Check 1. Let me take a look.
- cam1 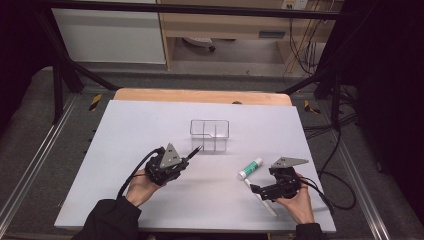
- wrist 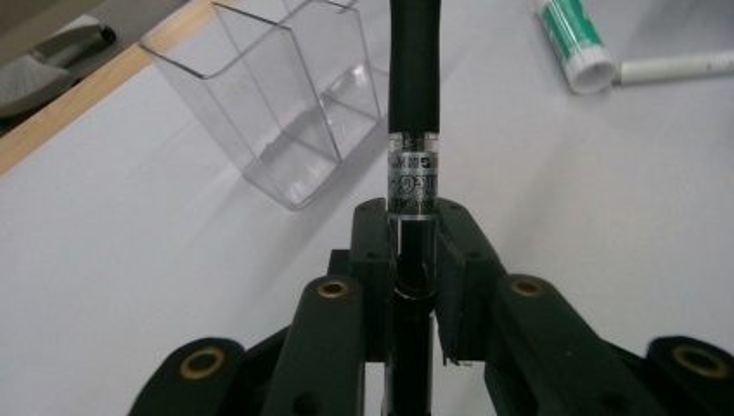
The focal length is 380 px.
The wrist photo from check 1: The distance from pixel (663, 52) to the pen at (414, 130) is 10.0 inches.
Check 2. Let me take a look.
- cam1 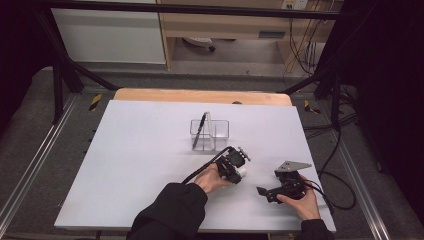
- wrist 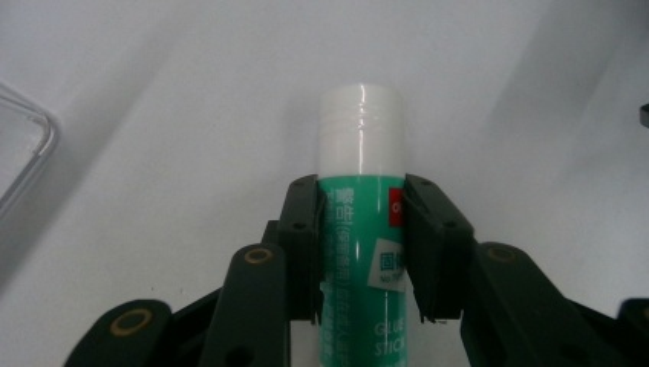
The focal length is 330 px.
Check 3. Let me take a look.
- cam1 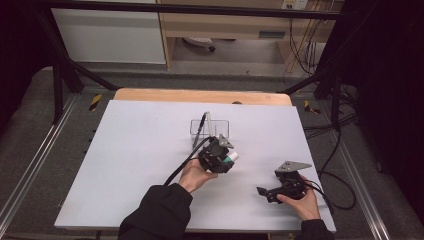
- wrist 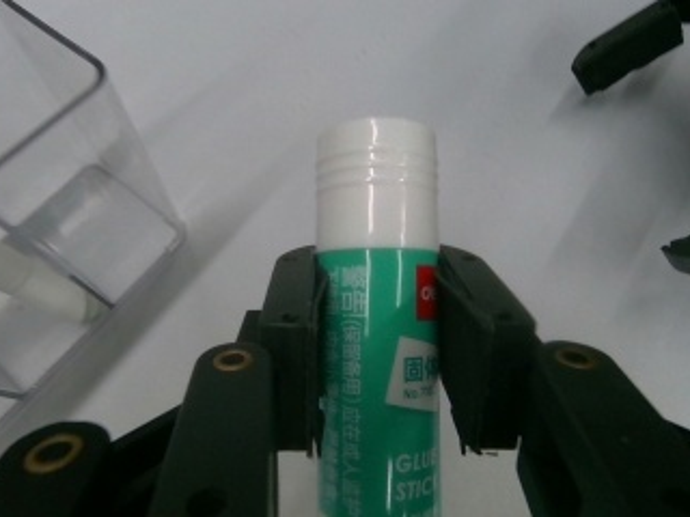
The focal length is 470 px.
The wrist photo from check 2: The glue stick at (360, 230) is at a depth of 3.0 inches.
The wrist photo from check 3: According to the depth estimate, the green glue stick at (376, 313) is 3.0 inches from the camera.
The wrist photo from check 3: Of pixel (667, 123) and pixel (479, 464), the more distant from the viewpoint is pixel (667, 123).
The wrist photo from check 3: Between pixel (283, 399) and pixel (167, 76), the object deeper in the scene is pixel (167, 76).
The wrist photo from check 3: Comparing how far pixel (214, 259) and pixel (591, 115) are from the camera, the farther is pixel (591, 115).
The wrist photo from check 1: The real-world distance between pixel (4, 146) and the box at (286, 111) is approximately 14.0 inches.
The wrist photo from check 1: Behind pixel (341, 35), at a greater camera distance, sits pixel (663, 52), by 2.1 inches.
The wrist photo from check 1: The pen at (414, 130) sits 3.4 inches from the camera.
